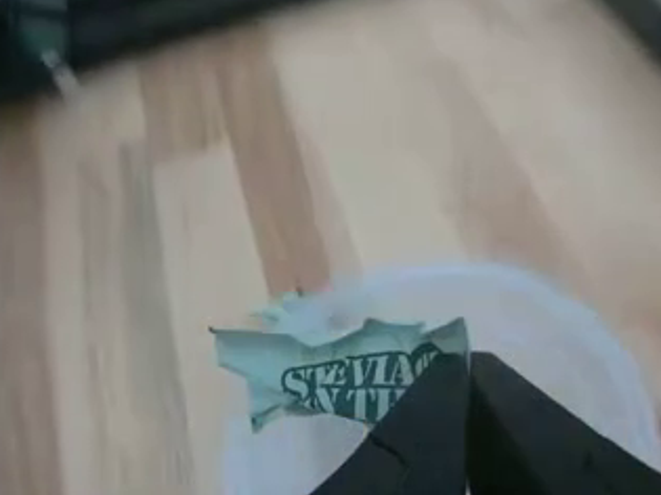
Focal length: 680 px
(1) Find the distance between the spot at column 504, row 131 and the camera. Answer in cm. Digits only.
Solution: 33.5
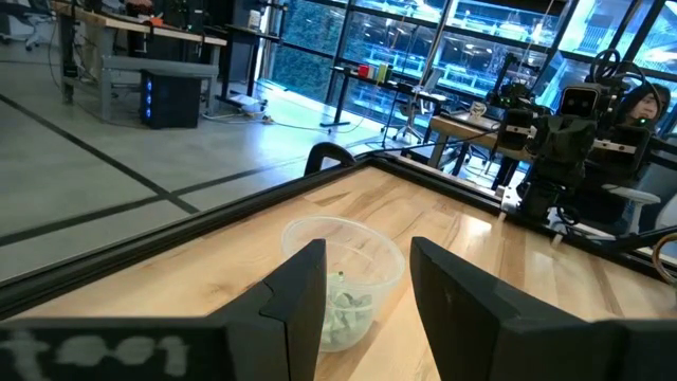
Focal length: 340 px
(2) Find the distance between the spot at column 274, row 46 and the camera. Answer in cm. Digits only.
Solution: 542.1
